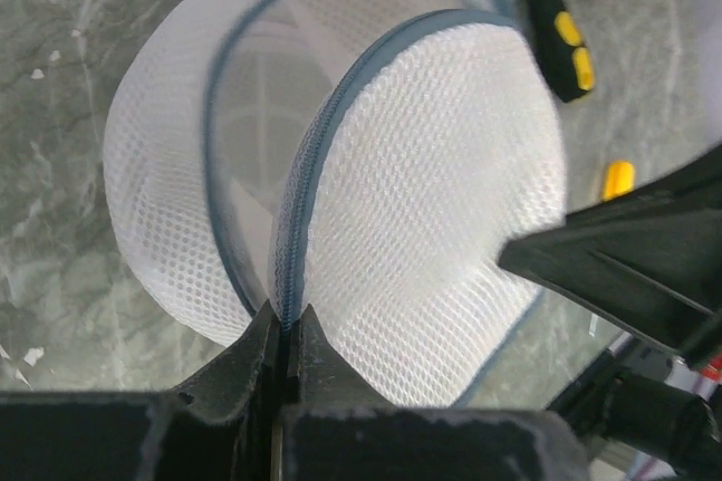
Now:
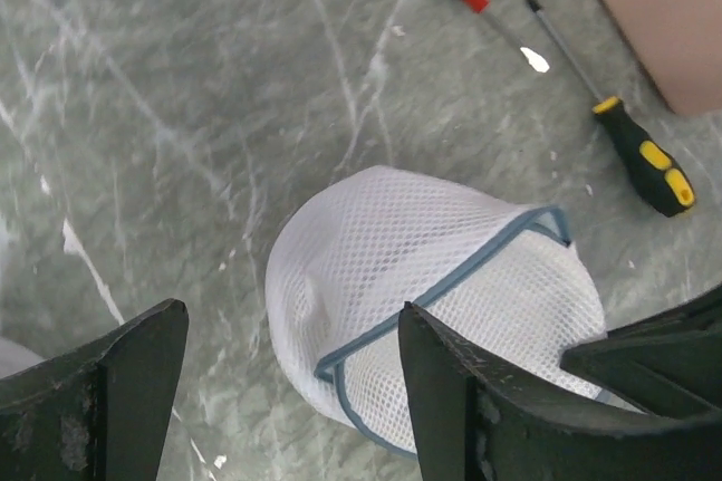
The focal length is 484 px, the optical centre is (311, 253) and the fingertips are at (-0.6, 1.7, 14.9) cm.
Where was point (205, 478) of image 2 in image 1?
[11, 379]
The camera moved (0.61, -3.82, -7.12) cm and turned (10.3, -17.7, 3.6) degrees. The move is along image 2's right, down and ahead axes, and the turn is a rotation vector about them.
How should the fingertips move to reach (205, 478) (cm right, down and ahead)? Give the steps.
In image 1: (11, 379)
Lens distortion: small, but the parallax is too slight for a reliable depth
Depth by eye ≈ 29.8 cm
Right of the camera = (x - centre x) · depth / focal length = (205 - 311) · 29.8 / 484 = -6.5 cm
Down from the camera = (y - centre y) · depth / focal length = (478 - 253) · 29.8 / 484 = 13.9 cm
From the fingertips = (right, down, depth) - fingertips = (-6.5, 13.9, 29.8) - (-0.6, 1.7, 14.9) = (-5.9, 12.2, 14.9) cm
Is that point where the fingertips would close? no
